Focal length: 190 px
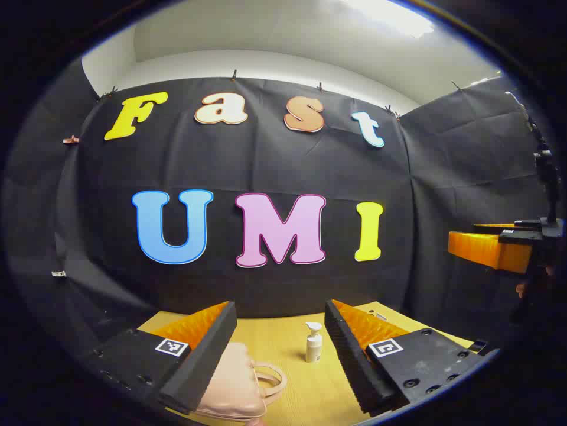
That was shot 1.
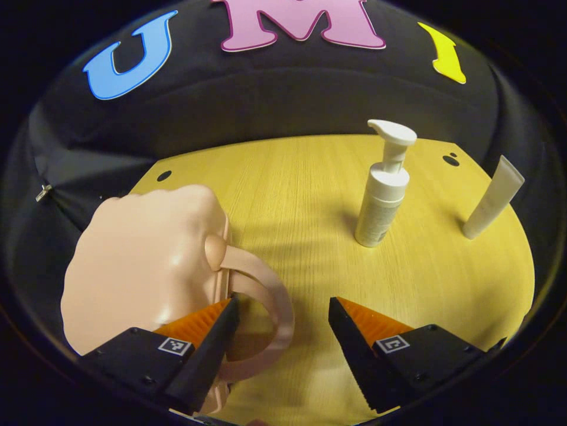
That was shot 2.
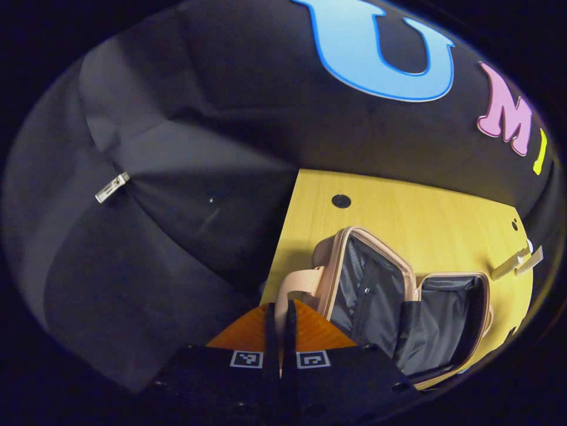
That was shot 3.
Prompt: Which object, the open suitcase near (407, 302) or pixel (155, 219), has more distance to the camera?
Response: Pixel (155, 219)

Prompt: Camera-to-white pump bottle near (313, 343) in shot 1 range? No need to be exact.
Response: ~389 mm

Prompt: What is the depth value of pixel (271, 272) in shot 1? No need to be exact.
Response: ~718 mm

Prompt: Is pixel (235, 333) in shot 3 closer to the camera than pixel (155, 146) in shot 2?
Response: Yep

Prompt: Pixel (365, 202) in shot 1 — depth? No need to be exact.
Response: ~820 mm

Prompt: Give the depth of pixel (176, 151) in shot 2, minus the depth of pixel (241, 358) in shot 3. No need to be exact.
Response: 502 mm

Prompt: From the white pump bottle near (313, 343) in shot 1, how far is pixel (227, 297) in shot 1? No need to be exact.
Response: ~428 mm

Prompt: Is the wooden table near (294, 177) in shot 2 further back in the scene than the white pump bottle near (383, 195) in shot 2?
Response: Yep

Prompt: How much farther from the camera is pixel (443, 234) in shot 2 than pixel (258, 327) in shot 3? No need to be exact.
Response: 139 mm

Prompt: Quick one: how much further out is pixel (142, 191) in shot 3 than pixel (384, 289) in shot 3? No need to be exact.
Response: ~76 mm

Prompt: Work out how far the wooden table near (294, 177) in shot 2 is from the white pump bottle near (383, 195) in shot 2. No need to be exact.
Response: ~229 mm

